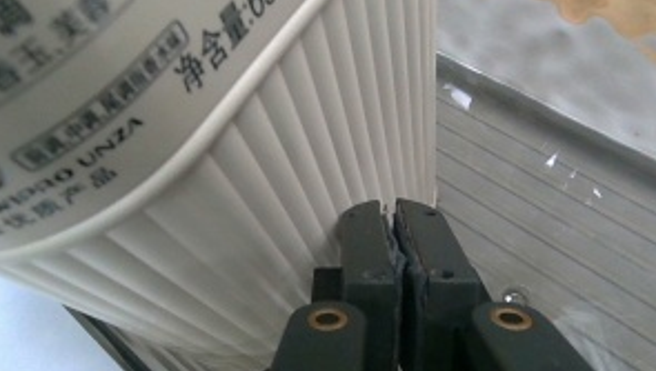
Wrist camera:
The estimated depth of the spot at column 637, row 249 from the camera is 15.3 centimetres.
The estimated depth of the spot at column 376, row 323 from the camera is 7.7 centimetres.
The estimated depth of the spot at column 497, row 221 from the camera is 16.7 centimetres.
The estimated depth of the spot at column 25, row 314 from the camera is 18.3 centimetres.
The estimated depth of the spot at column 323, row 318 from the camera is 7.0 centimetres.
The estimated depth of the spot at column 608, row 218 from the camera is 16.0 centimetres.
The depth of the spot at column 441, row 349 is 7.5 centimetres.
